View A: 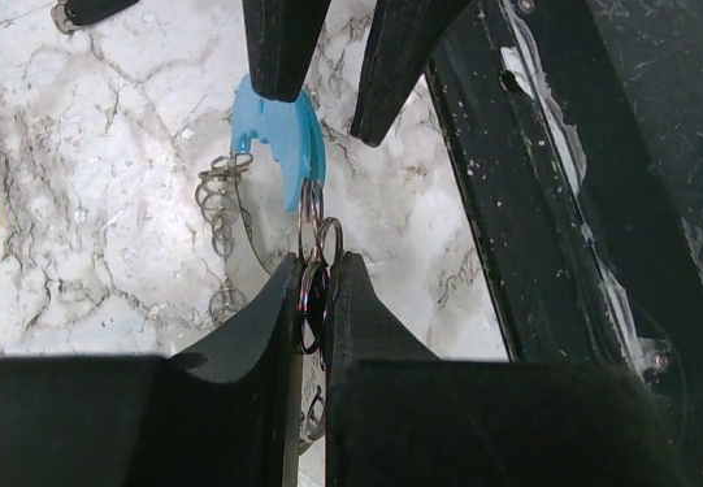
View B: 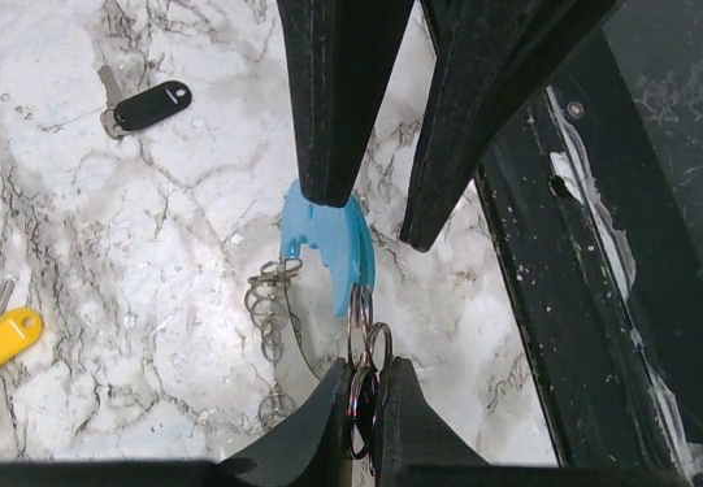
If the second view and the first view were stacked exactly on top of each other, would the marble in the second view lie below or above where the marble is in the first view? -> Below.
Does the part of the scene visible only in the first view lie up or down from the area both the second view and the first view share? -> Down.
